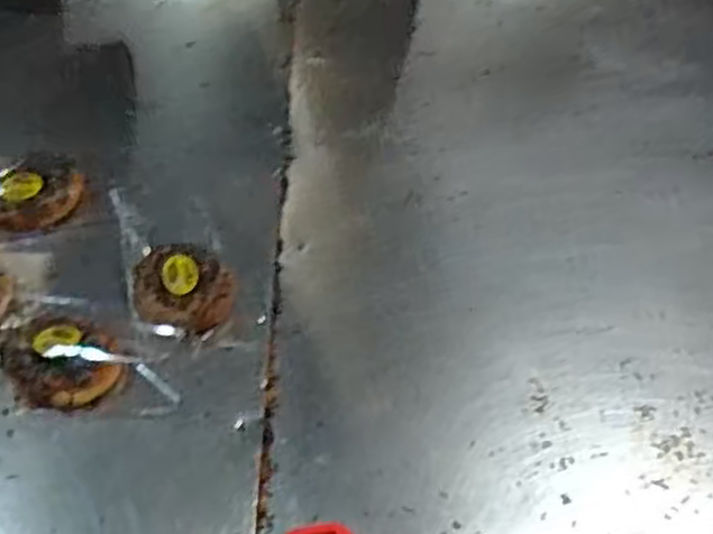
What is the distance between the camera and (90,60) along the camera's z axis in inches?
42.16

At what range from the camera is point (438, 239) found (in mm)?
874

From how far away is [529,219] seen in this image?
88.6cm

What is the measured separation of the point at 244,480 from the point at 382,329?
0.641ft

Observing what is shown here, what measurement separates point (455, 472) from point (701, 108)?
60.0 centimetres

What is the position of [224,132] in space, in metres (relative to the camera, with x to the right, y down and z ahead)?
(-0.158, -0.160, 0.991)

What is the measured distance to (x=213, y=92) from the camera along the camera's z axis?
1038 mm

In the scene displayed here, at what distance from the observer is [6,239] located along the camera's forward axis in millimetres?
861

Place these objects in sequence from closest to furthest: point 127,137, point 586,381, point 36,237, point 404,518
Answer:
point 404,518 < point 586,381 < point 36,237 < point 127,137

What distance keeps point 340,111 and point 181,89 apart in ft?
0.67

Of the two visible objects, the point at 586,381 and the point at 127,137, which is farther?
the point at 127,137

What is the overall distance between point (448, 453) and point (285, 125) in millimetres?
472

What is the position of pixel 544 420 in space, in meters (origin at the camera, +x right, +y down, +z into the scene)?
(0.168, 0.138, 0.737)

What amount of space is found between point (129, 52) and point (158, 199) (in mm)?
288

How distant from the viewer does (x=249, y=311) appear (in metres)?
0.82

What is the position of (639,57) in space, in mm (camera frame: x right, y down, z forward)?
(374, -277, 1081)

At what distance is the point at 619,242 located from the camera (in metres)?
0.87

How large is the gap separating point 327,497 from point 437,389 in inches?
5.56

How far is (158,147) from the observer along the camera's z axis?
3.149 feet

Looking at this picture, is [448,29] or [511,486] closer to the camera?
[511,486]

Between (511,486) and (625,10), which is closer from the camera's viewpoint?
(511,486)

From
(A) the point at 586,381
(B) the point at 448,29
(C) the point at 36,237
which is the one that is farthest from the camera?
(B) the point at 448,29

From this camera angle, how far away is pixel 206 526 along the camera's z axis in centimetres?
68.9
